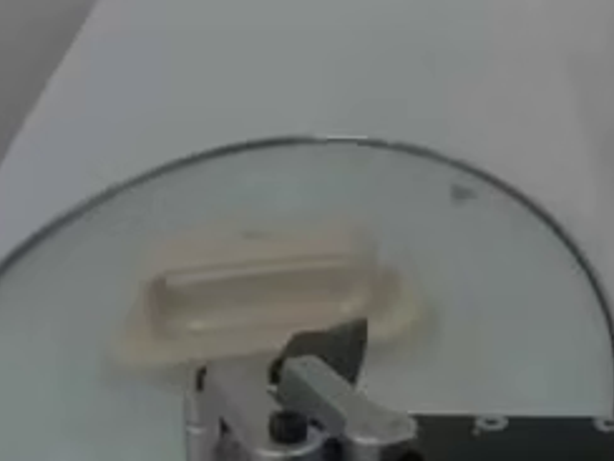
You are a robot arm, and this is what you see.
> What depth does the camera see the spot at pixel (225,323) at? A rough figure will do.
around 34 cm
> whats closer to the camera the spot at pixel (429,165) or the spot at pixel (245,290)
the spot at pixel (245,290)
> is the spot at pixel (220,51) nearer to camera compared to the spot at pixel (325,243)
Yes or no?
no
> So how far is the spot at pixel (429,165) from the spot at pixel (220,51)? A rough figure will do.
around 19 cm
> what's the real distance the spot at pixel (325,243) to the spot at pixel (245,290)
A rough figure will do.
around 4 cm
> How far is the spot at pixel (265,288) from me, looking through this camera? A rough figure will do.
around 33 cm
